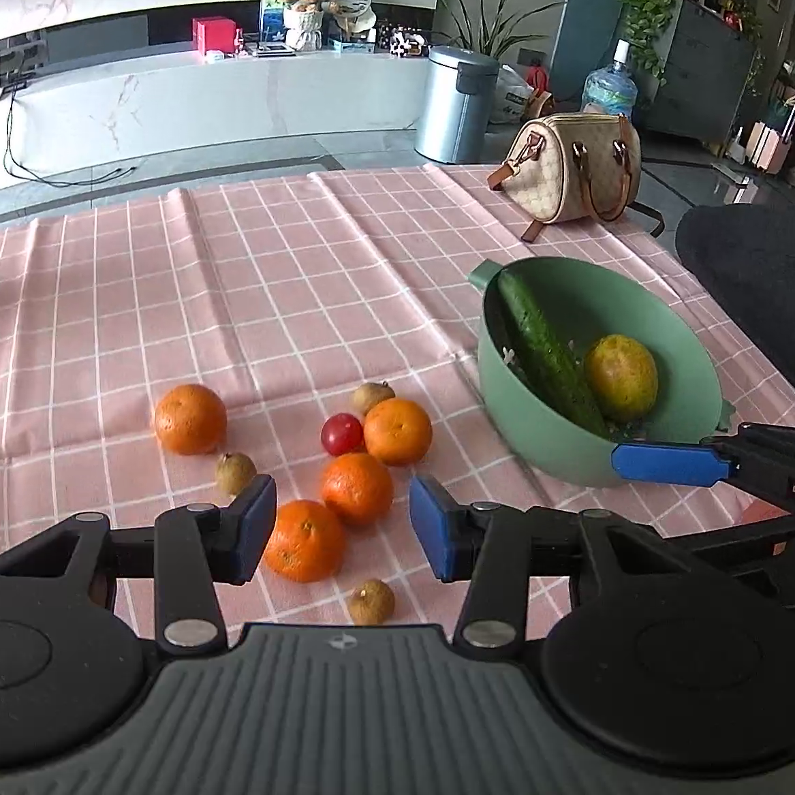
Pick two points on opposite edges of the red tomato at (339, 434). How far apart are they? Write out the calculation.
Physical size ≈ 2.7 cm
Edges: (320, 440), (362, 427)
Size in pixels = √((362 − 320)² + (440 − 427)²) = 44 px
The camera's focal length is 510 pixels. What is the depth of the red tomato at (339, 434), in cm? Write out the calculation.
Distance from the camera = focal length × physical size ÷ size in pixels = 510 × 2.7 ÷ 44 = 31.3 cm
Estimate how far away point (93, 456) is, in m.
0.302
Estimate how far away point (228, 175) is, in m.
1.440
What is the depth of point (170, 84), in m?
1.372
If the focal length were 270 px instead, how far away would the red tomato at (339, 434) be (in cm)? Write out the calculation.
Distance from the camera = focal length × physical size ÷ size in pixels = 270 × 2.7 ÷ 44 = 16.6 cm
